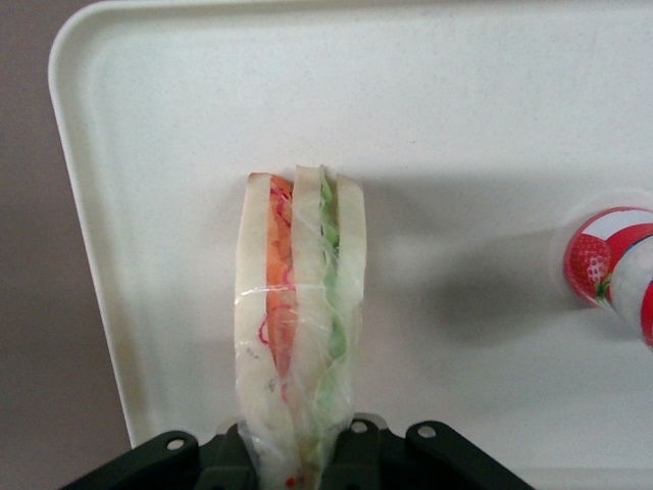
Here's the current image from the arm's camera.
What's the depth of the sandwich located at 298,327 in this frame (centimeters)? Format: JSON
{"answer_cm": 13.0}
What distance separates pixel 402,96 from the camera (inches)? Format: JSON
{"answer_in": 7.0}
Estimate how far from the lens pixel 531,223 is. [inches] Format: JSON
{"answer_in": 7.6}
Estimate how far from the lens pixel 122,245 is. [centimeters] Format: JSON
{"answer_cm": 19.9}
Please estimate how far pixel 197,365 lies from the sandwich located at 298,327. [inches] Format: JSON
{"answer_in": 4.5}
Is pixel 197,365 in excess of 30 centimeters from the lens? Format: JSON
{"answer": false}
